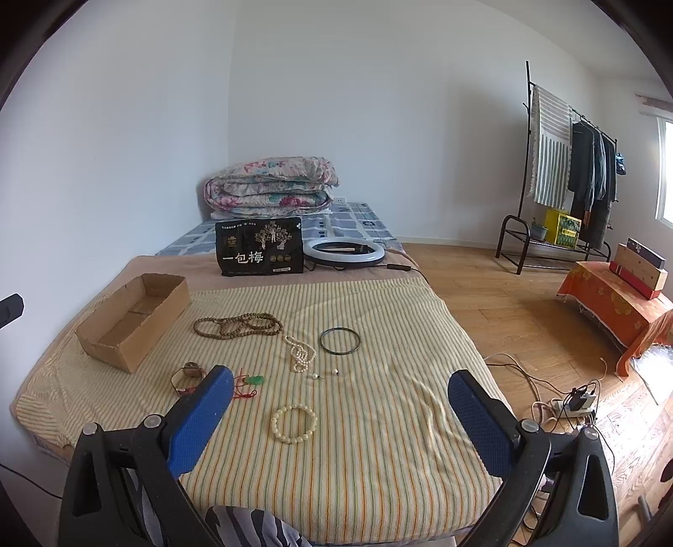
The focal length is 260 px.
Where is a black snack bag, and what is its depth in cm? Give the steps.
Location: (251, 245)
Endpoints: (258, 219), (260, 275)
Span in pixels = sqrt((260 - 258)**2 + (275 - 219)**2) = 56 px
Real span ~ 14.9 cm
Depth = focal length * real span / span in pixels = 260 * 14.9 / 56 = 69.2 cm
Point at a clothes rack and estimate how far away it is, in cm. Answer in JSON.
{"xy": [510, 217], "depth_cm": 158.9}
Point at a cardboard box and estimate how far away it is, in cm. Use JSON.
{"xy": [129, 322], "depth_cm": 43.9}
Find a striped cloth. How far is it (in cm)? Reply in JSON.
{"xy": [391, 466], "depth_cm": 24.6}
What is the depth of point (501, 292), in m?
1.320
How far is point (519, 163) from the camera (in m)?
1.634
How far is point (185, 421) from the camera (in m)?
0.064
